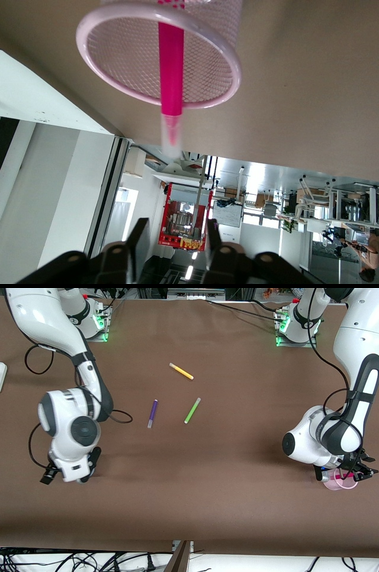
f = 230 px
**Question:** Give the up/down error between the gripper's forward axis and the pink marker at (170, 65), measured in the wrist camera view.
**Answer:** 10.9 centimeters up

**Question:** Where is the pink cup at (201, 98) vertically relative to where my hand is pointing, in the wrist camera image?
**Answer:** 9.5 centimeters up

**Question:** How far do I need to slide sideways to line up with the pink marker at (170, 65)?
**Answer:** 0.1 centimeters to the left

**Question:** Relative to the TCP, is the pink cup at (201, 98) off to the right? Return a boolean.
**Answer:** True

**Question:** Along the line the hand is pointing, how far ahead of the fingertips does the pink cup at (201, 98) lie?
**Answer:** Roughly 0.9 centimeters

